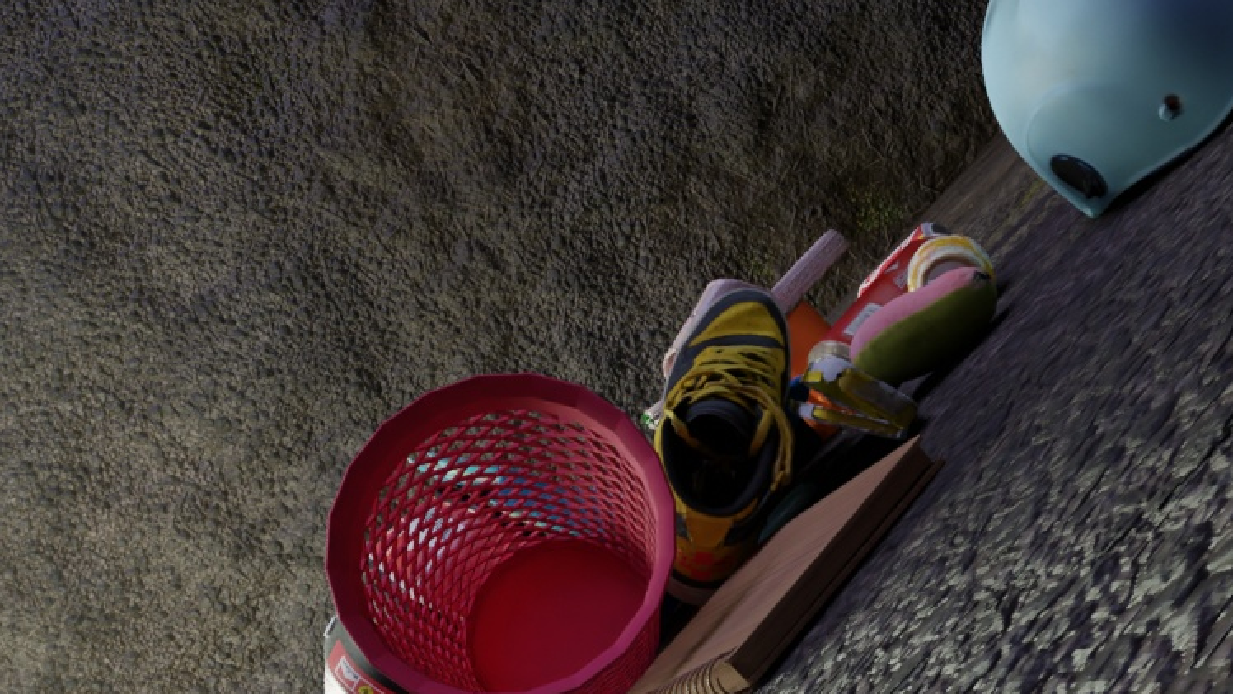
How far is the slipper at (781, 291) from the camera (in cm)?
126.9
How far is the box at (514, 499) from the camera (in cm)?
112.1
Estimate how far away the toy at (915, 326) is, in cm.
100.6
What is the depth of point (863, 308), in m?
1.173
